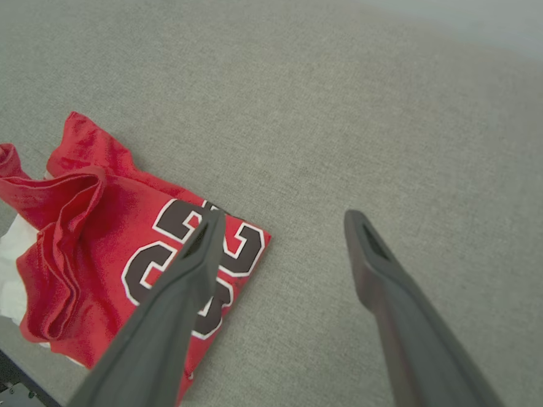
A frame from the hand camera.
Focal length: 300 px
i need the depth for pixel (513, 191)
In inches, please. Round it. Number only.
10
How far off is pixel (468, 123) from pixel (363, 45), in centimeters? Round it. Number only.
14
